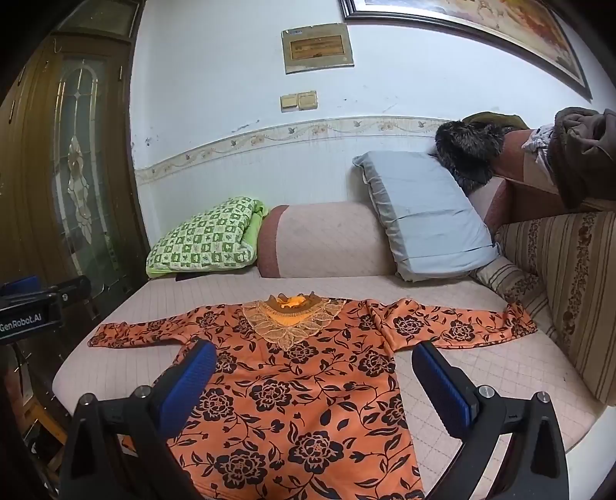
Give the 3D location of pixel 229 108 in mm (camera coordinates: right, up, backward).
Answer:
(-438, 857, -1004)

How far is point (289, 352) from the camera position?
1.658 ft

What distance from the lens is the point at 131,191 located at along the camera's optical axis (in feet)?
3.701

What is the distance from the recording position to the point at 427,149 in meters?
0.946

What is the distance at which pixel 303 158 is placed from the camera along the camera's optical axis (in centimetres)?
107.2

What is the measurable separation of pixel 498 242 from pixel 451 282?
27.1 centimetres

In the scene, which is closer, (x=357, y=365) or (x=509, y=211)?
(x=357, y=365)

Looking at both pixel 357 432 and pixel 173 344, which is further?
pixel 173 344

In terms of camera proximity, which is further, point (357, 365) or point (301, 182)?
point (301, 182)

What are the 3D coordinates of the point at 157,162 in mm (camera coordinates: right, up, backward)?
(-973, 670, -1166)

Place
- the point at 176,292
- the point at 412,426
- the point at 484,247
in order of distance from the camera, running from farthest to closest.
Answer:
the point at 176,292, the point at 484,247, the point at 412,426

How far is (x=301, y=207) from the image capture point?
103.0 cm

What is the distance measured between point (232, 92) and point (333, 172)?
28.51 inches

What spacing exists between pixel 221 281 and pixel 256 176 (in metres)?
0.588

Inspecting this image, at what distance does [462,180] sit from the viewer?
32.67 inches

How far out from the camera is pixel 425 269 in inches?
26.14

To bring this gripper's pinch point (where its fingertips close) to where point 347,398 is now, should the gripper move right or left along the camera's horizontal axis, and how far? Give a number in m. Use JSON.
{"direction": "right", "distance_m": 0.061}

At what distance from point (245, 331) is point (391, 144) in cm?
101.5

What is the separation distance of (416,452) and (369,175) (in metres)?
0.906

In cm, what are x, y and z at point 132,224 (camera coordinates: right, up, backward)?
(-112.8, 28.1, -117.1)

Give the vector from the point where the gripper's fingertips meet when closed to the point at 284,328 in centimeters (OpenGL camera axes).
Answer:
(-6.8, -11.6, -45.7)

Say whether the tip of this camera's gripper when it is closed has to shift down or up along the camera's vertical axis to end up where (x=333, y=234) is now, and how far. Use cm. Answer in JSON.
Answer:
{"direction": "up", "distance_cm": 16.1}

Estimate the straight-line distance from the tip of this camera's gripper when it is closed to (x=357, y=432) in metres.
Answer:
0.286

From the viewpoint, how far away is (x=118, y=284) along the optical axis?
1069mm

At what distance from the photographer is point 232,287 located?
0.830 metres

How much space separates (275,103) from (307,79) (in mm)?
207

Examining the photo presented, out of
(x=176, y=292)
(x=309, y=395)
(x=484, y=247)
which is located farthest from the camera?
(x=176, y=292)
